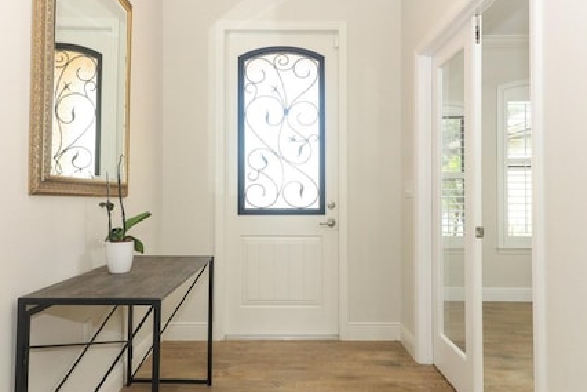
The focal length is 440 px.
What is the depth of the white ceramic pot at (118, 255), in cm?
193.5
